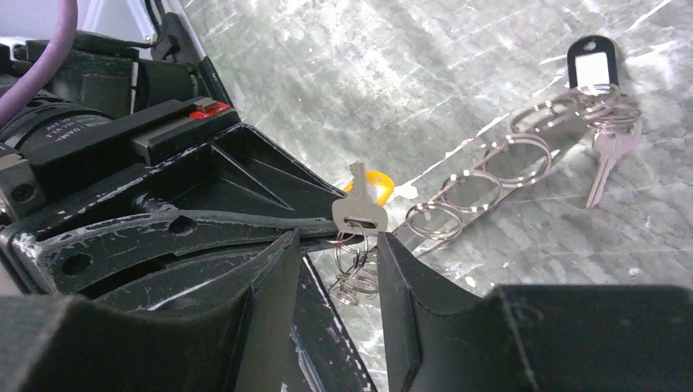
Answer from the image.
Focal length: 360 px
**If the silver key seen at (355, 208) is going to bump into the labelled tag seen at (592, 69) by moving sideways, it has to move which way in the picture, left or right?**
Right.

**If the labelled tag seen at (592, 69) is dragged toward the silver key seen at (355, 208), which side of the labelled tag seen at (592, 69) leads, right or left?**
Left.

**If you index the photo as a matrix with rows counted from the top, does the labelled tag seen at (592, 69) sit in a later row than the silver key seen at (355, 208)?**
No.

